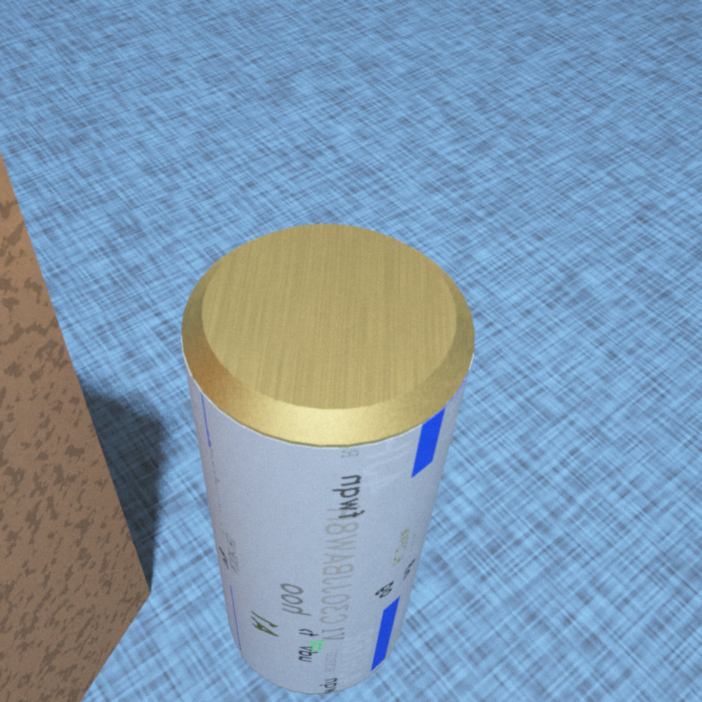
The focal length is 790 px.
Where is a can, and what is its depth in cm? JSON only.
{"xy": [323, 439], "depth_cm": 12.7}
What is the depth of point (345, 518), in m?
0.15
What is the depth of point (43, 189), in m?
0.36
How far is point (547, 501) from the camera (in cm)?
27.2
